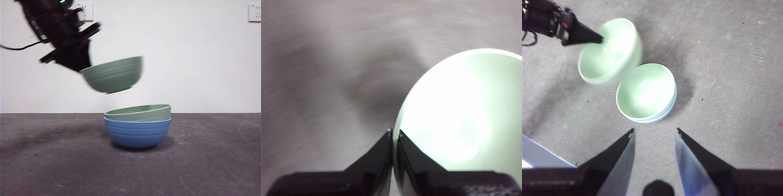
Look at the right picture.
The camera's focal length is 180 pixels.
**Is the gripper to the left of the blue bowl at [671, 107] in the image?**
yep

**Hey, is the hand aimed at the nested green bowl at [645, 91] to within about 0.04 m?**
nope

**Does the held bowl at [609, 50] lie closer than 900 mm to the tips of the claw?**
yep

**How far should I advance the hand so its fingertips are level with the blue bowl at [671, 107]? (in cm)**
around 23.1 cm

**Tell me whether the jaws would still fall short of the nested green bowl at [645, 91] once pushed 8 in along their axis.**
yep

